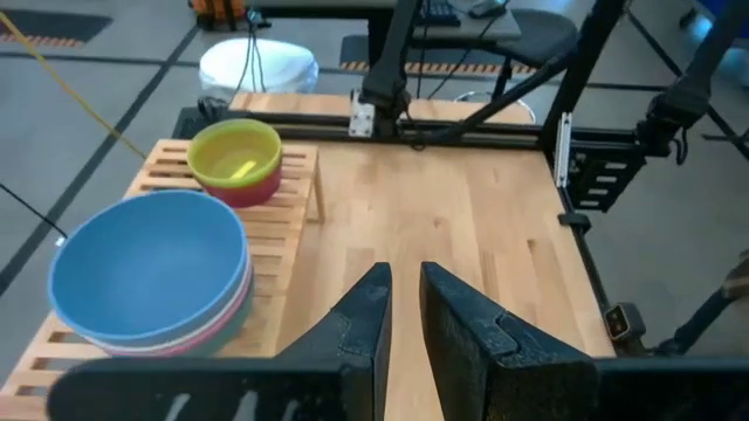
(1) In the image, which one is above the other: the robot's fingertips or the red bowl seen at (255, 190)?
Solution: the red bowl seen at (255, 190)
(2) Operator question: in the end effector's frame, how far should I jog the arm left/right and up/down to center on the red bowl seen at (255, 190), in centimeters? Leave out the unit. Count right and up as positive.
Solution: -16.5, -7.9
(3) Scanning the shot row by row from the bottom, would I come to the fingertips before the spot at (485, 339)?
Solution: no
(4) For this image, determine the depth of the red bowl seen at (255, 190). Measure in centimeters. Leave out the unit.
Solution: 47.7
